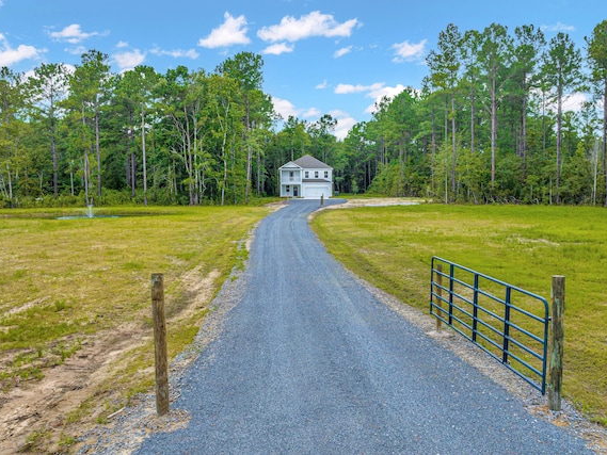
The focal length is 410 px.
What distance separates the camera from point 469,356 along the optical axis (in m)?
6.43

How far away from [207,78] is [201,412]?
148 ft

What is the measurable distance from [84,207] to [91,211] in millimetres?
8900

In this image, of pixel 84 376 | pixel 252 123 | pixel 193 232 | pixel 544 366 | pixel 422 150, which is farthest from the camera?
pixel 422 150

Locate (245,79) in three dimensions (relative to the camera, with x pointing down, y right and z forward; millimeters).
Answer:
(-18508, -7158, 51412)

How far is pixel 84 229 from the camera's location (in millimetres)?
25061

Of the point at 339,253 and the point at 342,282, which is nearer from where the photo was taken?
the point at 342,282

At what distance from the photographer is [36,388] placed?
19.7 ft

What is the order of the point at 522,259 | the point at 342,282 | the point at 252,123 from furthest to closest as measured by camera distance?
the point at 252,123, the point at 522,259, the point at 342,282

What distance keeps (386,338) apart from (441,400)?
2209 mm

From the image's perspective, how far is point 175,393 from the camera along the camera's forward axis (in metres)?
5.46

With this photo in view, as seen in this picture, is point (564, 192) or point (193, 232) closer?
point (193, 232)

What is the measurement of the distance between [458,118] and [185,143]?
44.5 m

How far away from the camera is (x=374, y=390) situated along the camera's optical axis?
5345mm

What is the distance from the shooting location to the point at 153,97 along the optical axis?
45902mm

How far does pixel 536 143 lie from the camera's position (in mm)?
55084

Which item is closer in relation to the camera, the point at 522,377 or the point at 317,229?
the point at 522,377

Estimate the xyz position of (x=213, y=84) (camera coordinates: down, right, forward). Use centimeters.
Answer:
(-1526, -953, 4409)

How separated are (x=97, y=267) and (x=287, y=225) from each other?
13.0 meters

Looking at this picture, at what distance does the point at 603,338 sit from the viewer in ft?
23.6

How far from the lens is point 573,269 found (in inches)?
500

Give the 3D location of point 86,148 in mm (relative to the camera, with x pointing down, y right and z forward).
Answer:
(-9192, -25169, 48616)

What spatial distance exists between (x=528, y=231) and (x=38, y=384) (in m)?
21.9
